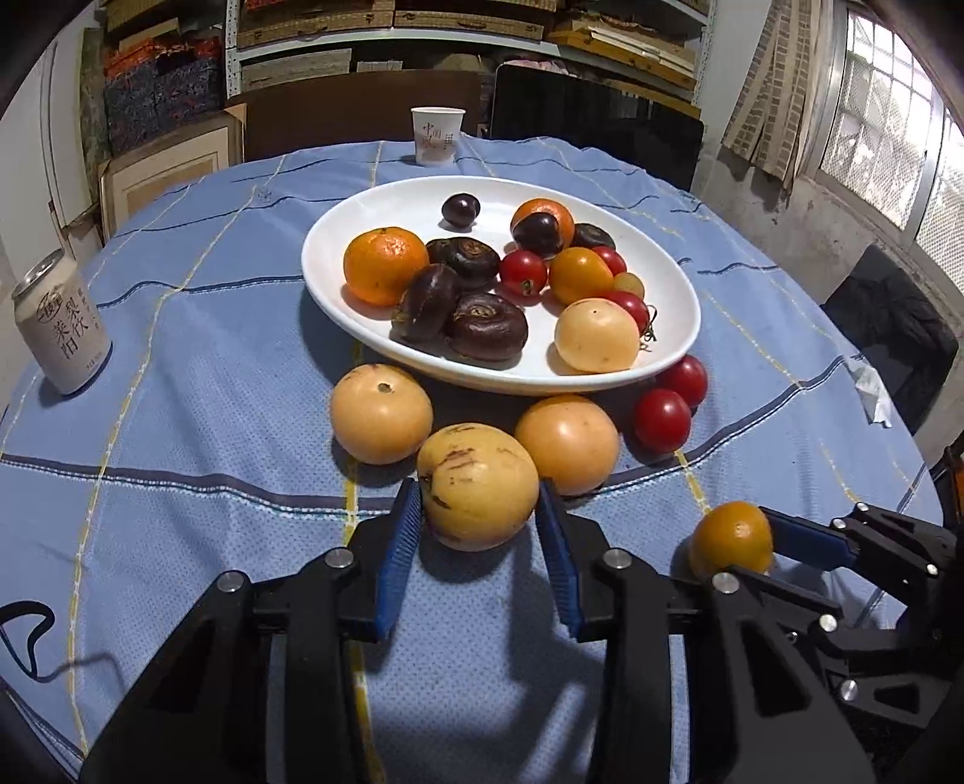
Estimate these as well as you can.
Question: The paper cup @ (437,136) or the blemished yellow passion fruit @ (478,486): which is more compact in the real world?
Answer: blemished yellow passion fruit

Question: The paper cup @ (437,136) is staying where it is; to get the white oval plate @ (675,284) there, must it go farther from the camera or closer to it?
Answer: farther

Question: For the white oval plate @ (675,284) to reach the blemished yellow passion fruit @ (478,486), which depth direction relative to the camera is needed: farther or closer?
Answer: closer

